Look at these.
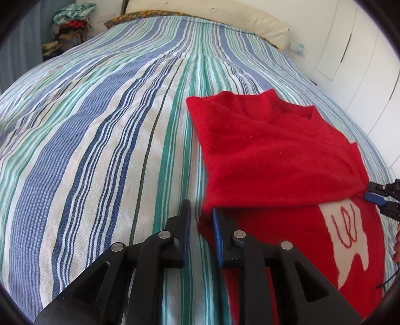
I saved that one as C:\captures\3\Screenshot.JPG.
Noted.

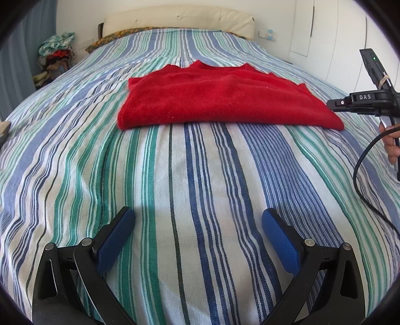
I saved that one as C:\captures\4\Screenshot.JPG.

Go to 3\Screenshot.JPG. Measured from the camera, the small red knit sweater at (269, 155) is 0.14 m away.
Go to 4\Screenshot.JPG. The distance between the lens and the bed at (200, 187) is 0.11 m.
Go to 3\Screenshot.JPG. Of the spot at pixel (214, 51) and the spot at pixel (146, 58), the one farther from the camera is the spot at pixel (214, 51).
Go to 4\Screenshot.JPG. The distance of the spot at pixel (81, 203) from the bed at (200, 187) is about 0.09 m.
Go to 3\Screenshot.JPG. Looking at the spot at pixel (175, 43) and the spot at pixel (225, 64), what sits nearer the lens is the spot at pixel (225, 64).
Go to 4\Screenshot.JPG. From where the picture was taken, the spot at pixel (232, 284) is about 0.07 m away.
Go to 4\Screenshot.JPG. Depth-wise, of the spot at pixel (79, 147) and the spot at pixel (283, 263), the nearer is the spot at pixel (283, 263).
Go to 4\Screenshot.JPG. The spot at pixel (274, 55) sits 1.43 m from the camera.
